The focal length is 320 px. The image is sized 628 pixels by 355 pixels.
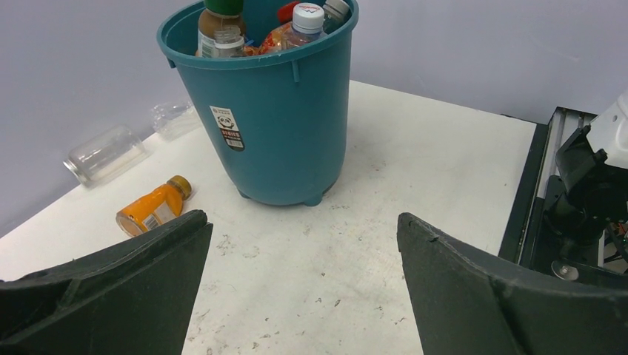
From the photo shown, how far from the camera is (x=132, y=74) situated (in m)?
0.639

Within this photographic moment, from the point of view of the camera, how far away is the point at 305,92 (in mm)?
357

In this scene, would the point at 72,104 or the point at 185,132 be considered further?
the point at 185,132

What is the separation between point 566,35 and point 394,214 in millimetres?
452

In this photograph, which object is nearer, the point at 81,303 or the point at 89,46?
the point at 81,303

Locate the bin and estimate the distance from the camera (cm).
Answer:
(274,133), 38.2 cm

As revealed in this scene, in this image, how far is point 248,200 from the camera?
0.548 meters

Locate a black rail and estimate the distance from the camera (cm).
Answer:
(533, 192), 50.5 cm

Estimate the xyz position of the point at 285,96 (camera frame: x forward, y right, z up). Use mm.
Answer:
(348, -29, 92)

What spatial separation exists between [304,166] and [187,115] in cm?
41.6

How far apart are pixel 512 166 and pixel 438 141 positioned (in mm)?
131

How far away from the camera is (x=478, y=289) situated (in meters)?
0.074

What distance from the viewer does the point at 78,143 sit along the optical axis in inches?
23.62

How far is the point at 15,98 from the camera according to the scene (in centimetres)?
50.2

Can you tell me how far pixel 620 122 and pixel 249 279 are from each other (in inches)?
18.36

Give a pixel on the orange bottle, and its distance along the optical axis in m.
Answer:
(152, 207), 0.490 m

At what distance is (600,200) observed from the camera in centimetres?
36.2

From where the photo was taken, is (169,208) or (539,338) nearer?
(539,338)

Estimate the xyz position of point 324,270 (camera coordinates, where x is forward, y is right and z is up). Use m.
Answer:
(0.447, 0.017, -0.124)

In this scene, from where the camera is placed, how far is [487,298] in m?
0.071

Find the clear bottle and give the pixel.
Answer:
(104, 153)
